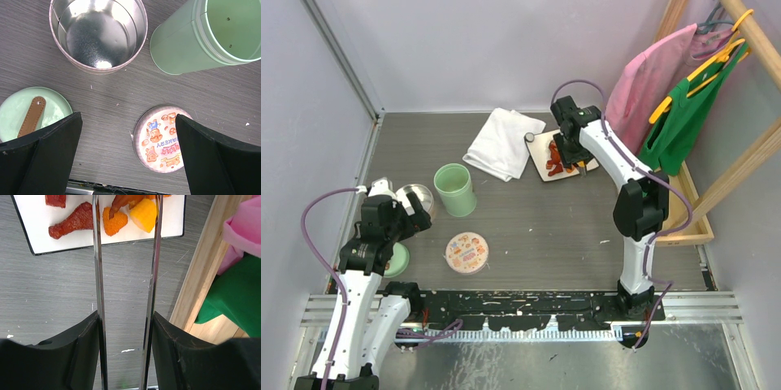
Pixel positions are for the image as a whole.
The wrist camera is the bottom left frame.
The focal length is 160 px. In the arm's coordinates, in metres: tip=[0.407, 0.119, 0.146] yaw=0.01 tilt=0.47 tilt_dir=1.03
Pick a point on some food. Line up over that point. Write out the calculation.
Food: at (114, 221)
Spot straight below the gripper: (106, 269)
Gap right in the image ≈ 0.011 m
Gap up in the image ≈ 0.074 m
Image right, in the arm's axes = (cos(yaw), sin(yaw)) = (cos(0.01), sin(0.01)) = (1.000, 0.010)
Image up, in the arm's axes = (-sin(yaw), cos(yaw)) = (-0.010, 1.000)
Move = gap right × image right + gap up × image up = 0.011 × (1.000, 0.010) + 0.074 × (-0.010, 1.000) = (0.010, 0.074) m
New position = tip + move = (0.407, 0.119) + (0.010, 0.074) = (0.417, 0.193) m
Length of the move = √(0.010² + 0.074²) = 0.075 m
Already lined up (within 0.02 m)? 0.075 ≥ 0.02, so no
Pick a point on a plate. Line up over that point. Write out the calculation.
Plate: at (73, 240)
Spot straight below the gripper: (106, 269)
Gap right in the image ≈ -0.043 m
Gap up in the image ≈ 0.051 m
Image right, in the arm's axes = (cos(yaw), sin(yaw)) = (cos(0.01), sin(0.01)) = (1.000, 0.010)
Image up, in the arm's axes = (-sin(yaw), cos(yaw)) = (-0.010, 1.000)
Move = gap right × image right + gap up × image up = -0.043 × (1.000, 0.010) + 0.051 × (-0.010, 1.000) = (-0.044, 0.051) m
New position = tip + move = (0.407, 0.119) + (-0.044, 0.051) = (0.363, 0.170) m
Length of the move = √((-0.044)² + 0.051²) = 0.067 m
Already lined up (within 0.02 m)? 0.067 ≥ 0.02, so no
